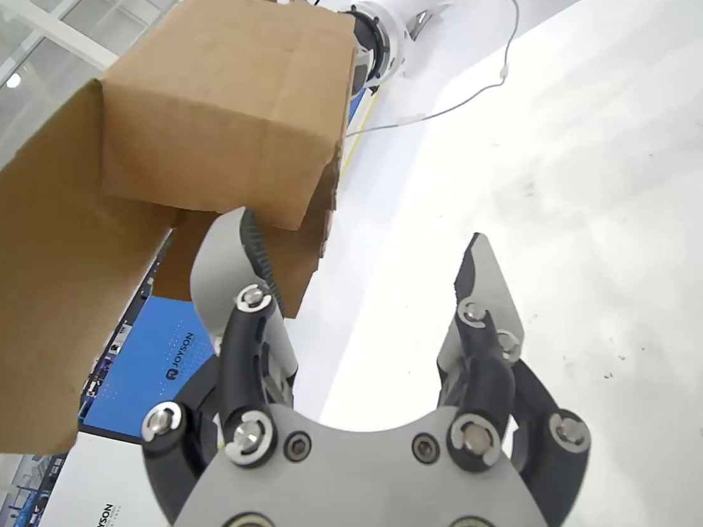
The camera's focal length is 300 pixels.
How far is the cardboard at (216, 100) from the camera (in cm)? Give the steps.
Actual size ≈ 8.7 cm
Opposite edges: (104, 78), (344, 125)
Size in pixels = √((344 - 104)² + (125 - 78)²) = 245 px
Depth = focal length · actual size / size in pixels = 300 · 8.7 / 245 = 10.7 cm
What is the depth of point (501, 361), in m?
0.076
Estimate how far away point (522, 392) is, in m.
0.078
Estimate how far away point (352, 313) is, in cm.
195.1
